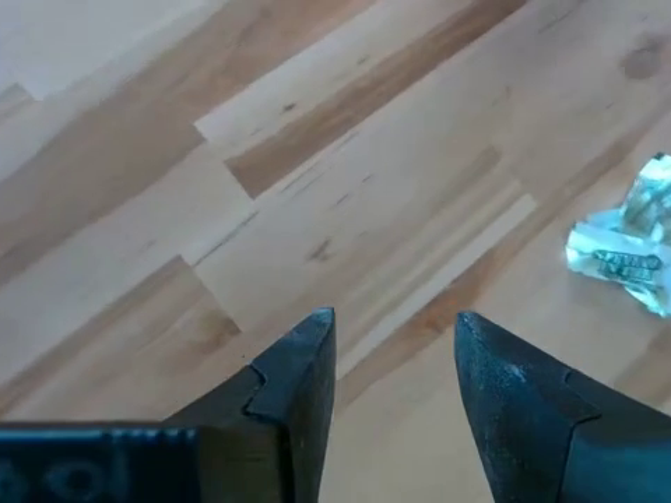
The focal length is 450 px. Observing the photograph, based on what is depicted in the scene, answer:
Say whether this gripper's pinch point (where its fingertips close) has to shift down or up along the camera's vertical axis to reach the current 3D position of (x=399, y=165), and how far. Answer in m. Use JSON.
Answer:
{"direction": "up", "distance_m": 0.062}

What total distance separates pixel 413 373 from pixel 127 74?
18.8 cm

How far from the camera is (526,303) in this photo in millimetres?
222

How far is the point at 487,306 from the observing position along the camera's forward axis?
219 millimetres

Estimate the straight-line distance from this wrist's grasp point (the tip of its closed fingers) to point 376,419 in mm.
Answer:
113

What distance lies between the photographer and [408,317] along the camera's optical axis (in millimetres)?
213

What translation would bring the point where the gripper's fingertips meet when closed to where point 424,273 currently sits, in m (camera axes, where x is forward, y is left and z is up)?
(0.108, -0.027, 0.010)

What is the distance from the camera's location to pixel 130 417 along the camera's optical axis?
193 mm

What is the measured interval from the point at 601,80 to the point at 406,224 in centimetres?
14.2

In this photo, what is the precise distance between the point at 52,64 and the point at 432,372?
0.218 meters

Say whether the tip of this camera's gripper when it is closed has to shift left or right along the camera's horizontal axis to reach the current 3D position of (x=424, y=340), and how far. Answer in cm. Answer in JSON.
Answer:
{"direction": "right", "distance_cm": 2.6}

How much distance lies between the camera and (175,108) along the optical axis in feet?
0.684

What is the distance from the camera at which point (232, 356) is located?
7.86 inches

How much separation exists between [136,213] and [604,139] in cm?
24.0

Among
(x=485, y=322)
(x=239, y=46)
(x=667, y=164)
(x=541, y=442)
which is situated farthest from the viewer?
(x=667, y=164)

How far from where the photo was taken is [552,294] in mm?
225

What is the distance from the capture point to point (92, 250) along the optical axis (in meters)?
0.196

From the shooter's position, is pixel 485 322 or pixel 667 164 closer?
pixel 485 322

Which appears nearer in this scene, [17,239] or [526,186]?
[17,239]

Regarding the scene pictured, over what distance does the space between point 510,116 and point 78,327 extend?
0.742 ft

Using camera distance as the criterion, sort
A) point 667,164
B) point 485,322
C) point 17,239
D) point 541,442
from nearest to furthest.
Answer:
point 541,442
point 485,322
point 17,239
point 667,164

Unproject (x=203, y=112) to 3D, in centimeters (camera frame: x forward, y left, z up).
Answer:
(21.0, 6.0, 6.3)

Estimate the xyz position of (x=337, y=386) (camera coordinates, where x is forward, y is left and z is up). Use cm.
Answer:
(20.6, -0.1, -6.1)

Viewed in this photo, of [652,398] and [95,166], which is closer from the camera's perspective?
[95,166]

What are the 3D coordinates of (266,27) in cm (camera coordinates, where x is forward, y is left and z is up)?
(21.8, 3.3, 10.7)

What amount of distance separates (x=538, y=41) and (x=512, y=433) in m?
0.234

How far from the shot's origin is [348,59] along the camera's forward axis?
0.223m
